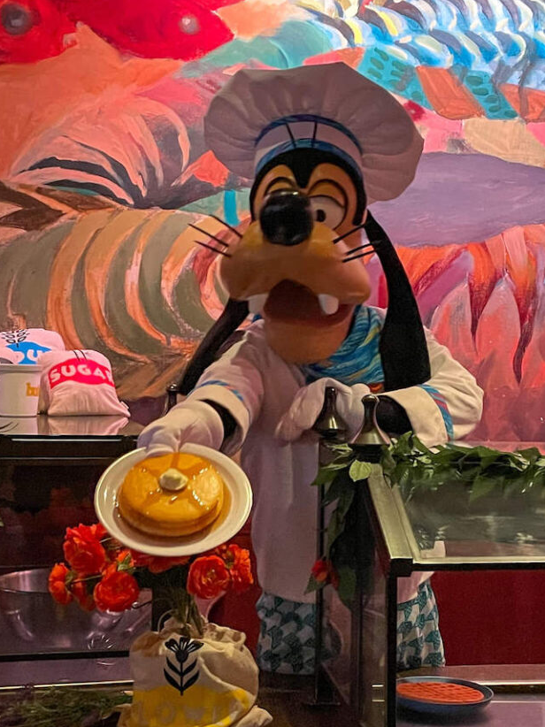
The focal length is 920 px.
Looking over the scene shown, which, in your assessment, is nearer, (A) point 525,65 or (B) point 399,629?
(B) point 399,629

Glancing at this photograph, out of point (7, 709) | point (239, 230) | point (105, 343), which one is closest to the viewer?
point (7, 709)

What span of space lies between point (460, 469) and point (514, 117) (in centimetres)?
198

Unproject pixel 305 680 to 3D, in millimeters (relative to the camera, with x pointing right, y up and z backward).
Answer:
(52, -497, -1444)

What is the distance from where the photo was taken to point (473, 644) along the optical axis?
238cm

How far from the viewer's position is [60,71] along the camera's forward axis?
8.98 ft

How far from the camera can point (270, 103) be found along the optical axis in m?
1.49

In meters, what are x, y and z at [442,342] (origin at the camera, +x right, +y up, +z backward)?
(0.51, 0.06, -2.76)

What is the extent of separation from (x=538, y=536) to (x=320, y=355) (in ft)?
1.62

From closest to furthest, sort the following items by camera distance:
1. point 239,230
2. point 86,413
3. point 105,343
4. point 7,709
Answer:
point 7,709 < point 239,230 < point 86,413 < point 105,343

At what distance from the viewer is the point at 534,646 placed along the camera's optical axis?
96.7 inches

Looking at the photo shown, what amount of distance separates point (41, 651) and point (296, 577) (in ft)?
1.32

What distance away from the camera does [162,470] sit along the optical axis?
1.18 m

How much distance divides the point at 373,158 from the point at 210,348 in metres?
0.43

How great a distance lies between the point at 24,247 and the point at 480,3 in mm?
1579

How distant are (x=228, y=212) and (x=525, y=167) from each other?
3.07 ft

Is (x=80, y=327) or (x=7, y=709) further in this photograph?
(x=80, y=327)

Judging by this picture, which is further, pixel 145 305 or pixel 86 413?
pixel 145 305

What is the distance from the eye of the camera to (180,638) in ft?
3.99

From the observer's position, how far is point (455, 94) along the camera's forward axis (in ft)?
9.22

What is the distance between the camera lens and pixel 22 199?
271 centimetres

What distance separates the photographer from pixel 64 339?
2686 millimetres

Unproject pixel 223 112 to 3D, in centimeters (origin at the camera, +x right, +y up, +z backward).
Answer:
(-8, 42, -153)
